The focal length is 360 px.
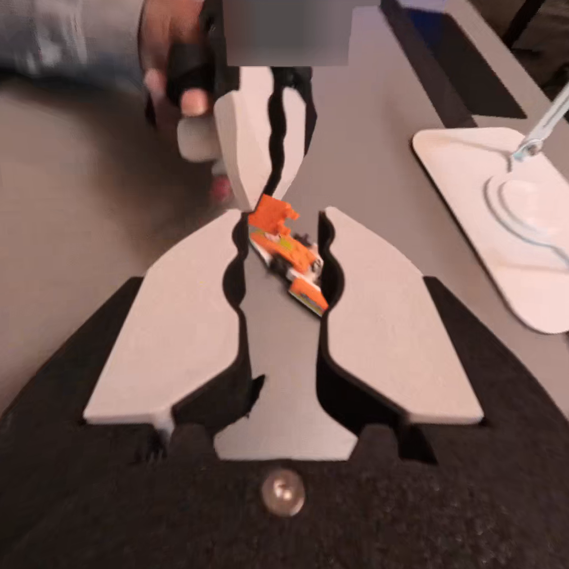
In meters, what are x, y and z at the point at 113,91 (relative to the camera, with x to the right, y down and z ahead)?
(-0.158, -0.180, 0.310)

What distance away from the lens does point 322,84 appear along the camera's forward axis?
37.6cm

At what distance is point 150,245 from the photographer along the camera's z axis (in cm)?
25.2

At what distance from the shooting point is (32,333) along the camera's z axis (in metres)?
0.214

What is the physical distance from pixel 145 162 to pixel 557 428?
0.297 meters

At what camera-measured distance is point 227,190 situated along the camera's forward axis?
0.221m

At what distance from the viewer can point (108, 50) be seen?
25.1cm

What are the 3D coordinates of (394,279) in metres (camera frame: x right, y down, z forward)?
(0.028, -0.003, 0.094)

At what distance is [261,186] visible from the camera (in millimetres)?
168

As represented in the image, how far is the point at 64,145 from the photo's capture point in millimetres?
272

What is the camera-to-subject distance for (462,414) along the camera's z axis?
6.7 centimetres

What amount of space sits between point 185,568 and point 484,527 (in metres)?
0.037

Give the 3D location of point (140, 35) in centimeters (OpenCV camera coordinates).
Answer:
(-10.3, -17.9, 23.3)

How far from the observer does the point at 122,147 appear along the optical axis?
282 mm
